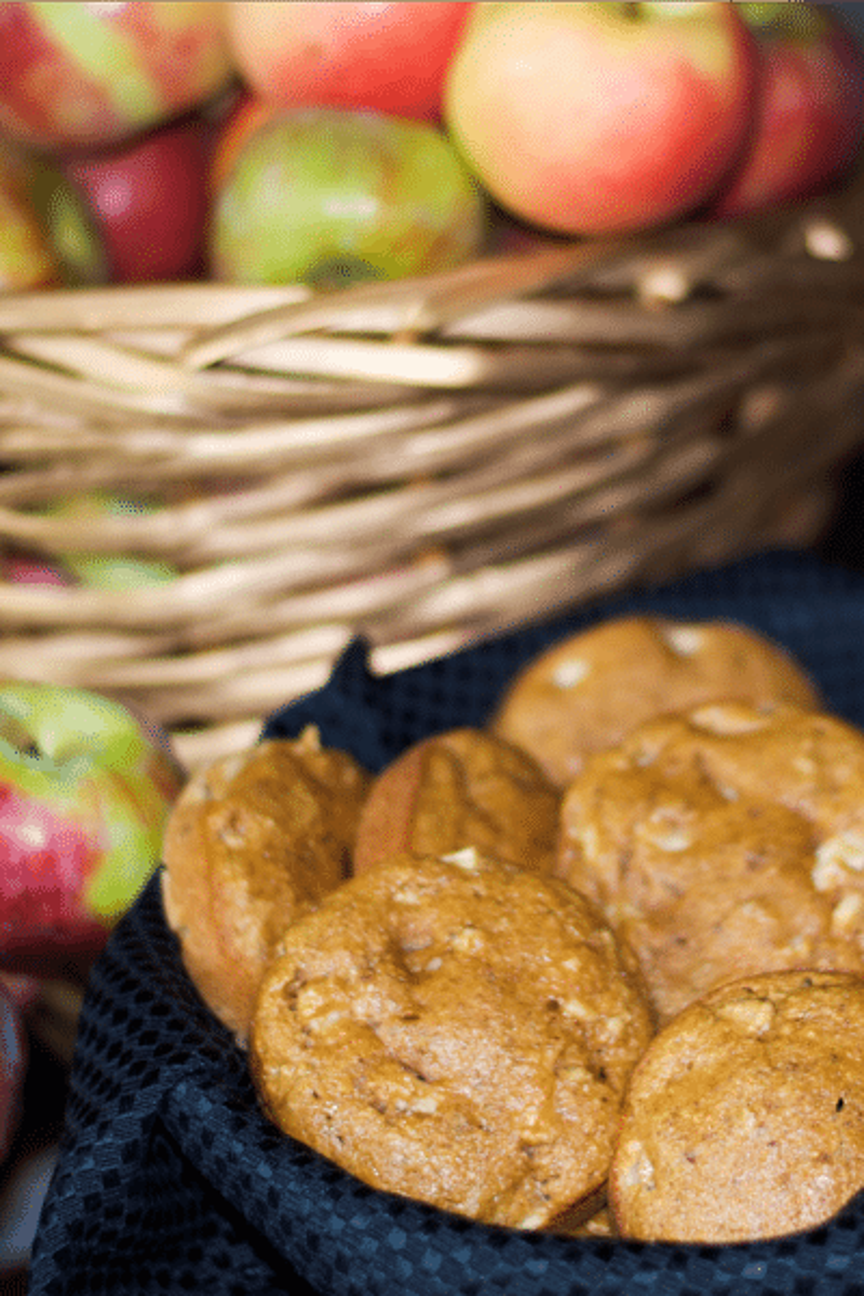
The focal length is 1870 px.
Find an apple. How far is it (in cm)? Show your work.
Position in the image: (342, 201)
Edges: (212, 206), (484, 197)
Apparent span = √((484 - 212)² + (206 - 197)²) = 272 px
Real span ≈ 7.0 cm
Depth = focal length · real span / apparent span = 1870 · 7.0 / 272 = 48.1 cm
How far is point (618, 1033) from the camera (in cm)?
34.2
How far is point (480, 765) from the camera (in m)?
0.407
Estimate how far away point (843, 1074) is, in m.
0.317
